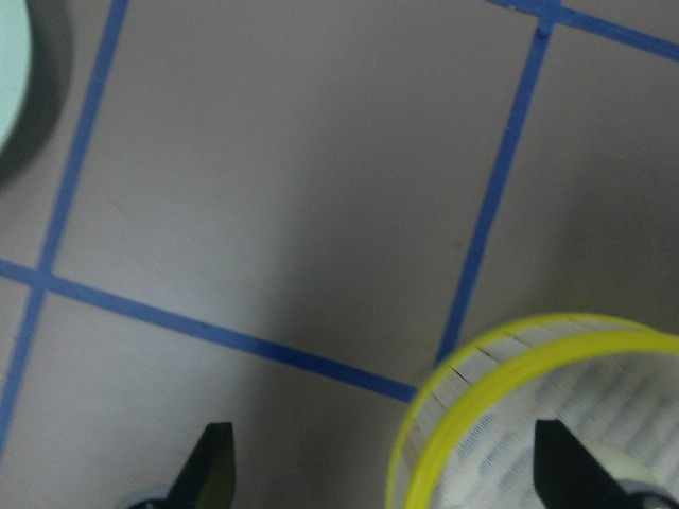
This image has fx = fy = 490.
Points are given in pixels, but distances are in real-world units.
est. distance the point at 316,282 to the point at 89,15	0.21 m
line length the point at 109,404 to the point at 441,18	0.30 m
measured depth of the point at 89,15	0.29 m
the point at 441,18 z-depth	0.29 m
